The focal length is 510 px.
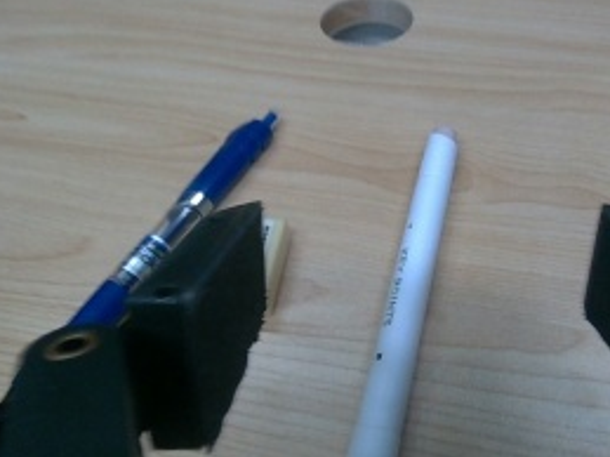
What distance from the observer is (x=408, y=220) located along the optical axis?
0.575ft

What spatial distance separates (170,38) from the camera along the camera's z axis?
0.285 metres

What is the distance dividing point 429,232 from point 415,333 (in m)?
0.037

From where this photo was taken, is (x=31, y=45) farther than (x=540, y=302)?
Yes

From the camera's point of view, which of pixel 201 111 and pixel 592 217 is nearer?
pixel 592 217

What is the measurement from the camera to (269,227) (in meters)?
0.179

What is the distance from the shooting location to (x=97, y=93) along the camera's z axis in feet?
0.860

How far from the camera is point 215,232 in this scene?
0.089 metres

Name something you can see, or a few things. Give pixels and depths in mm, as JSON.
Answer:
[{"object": "slim white plastic pen", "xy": [406, 297], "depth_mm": 154}]

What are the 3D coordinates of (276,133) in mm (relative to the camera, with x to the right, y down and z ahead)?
(-12, -42, 226)

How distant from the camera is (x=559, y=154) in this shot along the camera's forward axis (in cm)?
19.4

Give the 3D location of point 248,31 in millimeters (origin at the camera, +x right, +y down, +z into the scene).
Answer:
(-30, -106, 279)

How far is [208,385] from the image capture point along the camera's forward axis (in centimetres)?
7.5

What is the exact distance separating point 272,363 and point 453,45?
17.8 centimetres

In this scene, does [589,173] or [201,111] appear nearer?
[589,173]

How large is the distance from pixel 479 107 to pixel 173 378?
0.617 ft

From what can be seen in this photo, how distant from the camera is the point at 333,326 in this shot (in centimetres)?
16.6

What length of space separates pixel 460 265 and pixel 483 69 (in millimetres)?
112
